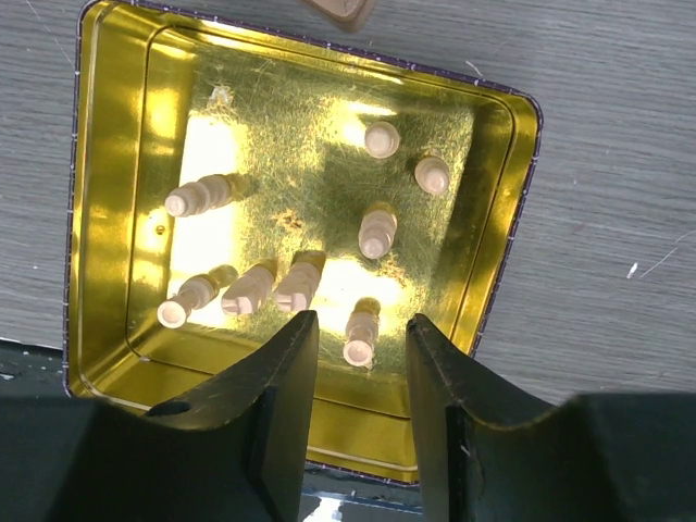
Checking the point at column 147, row 78 against the point at column 245, row 424, the one with less depth is the point at column 245, row 424.
Relative to the camera, the point at column 240, row 450 sits at a depth of 0.060 m.
The camera's distance to the point at column 639, row 54 comes out to 0.199 m.
Looking through the camera, the point at column 687, row 60 is about 0.197 m away.
